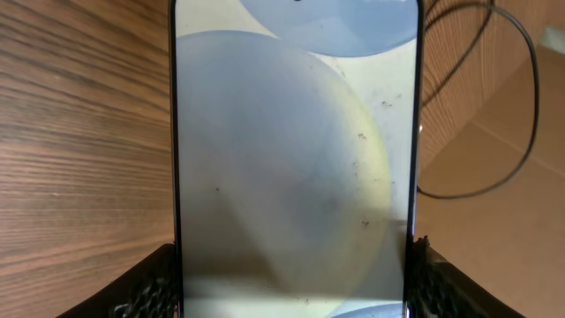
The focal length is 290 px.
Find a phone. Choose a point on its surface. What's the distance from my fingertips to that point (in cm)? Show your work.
Where the fingertips would meet: pixel (280, 261), depth ≈ 9.5 cm
Phone: pixel (297, 70), depth ≈ 7.8 cm
Forward = object depth - fingertip depth = 7.8 - 9.5 = -1.7 cm
Right of the fingertips ≈ 0.5 cm
Down from the fingertips ≈ -5.8 cm
Straight-line distance = sqrt(forward^2 + right^2 + down^2) = sqrt((-1.7)^2 + 0.5^2 + (-5.8)^2) = 6.1 cm
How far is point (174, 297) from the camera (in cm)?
8.8
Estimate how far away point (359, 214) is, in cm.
8.6
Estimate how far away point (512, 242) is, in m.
0.635
